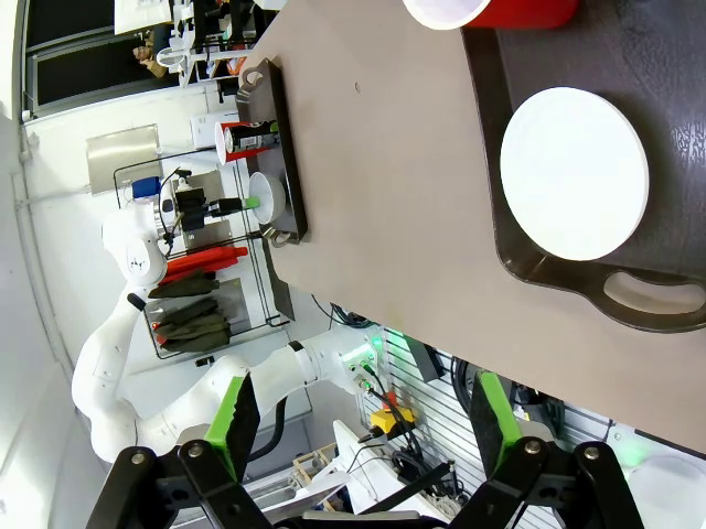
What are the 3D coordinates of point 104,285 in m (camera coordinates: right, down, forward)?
(-2.812, 0.141, 3.822)

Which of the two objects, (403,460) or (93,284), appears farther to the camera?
(93,284)

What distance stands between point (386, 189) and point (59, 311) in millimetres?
4623

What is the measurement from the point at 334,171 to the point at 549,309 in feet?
1.343

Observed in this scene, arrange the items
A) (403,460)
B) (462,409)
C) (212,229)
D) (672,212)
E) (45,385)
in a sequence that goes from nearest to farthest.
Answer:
(672,212), (462,409), (403,460), (45,385), (212,229)

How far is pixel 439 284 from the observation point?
0.469 metres

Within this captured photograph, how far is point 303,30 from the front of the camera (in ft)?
1.896

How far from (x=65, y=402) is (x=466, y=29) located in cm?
480.5

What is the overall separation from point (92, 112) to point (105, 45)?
79.9 centimetres

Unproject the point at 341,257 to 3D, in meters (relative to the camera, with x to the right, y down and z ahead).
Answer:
(-0.029, -0.027, 0.686)

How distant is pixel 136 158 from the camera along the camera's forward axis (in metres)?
3.732

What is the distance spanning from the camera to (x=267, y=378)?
883 mm

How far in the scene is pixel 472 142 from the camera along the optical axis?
0.363 metres

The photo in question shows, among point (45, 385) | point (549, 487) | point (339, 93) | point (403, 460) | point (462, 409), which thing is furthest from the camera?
point (45, 385)

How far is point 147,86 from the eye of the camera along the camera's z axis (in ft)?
11.872

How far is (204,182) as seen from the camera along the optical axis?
4138 mm

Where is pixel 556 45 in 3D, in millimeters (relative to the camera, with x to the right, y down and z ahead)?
(152, -175, 247)

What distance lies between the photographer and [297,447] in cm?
498.7

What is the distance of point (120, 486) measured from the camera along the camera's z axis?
0.249ft

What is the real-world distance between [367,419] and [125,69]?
4.371 m

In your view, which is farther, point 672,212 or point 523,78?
point 523,78

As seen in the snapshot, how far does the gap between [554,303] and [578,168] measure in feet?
0.484

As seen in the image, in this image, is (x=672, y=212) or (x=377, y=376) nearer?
(x=672, y=212)
